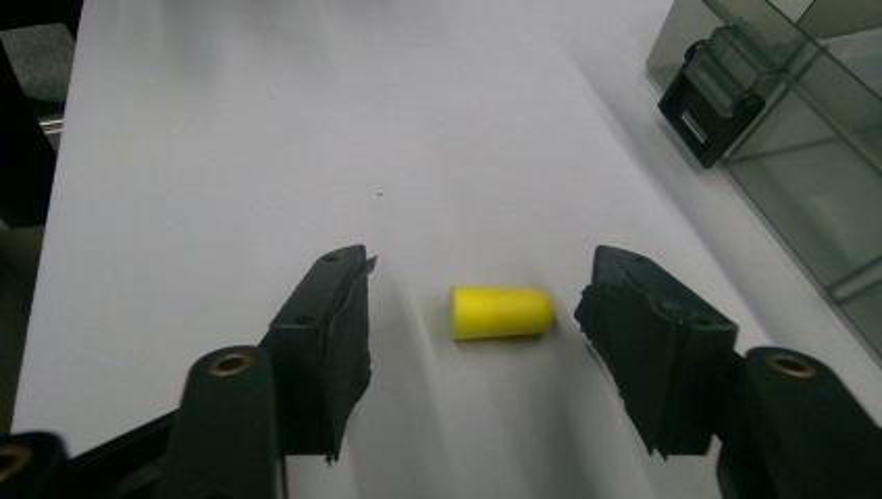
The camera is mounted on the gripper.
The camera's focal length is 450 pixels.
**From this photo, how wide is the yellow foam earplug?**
1.1 cm

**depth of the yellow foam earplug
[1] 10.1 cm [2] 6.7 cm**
1

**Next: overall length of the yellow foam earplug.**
2.3 cm

